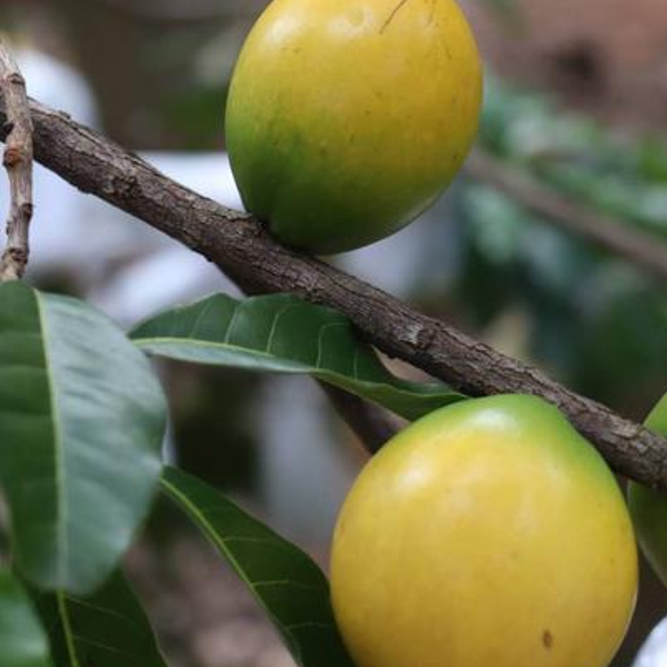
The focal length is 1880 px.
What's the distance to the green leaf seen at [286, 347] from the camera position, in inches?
17.2 in.
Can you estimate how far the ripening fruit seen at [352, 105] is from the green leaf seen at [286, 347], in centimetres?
6.2 cm.
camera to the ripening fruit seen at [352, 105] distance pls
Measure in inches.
17.9 in.
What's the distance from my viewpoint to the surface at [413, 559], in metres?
0.403 m.
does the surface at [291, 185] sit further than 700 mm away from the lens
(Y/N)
N.
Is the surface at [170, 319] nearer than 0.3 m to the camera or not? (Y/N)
N.
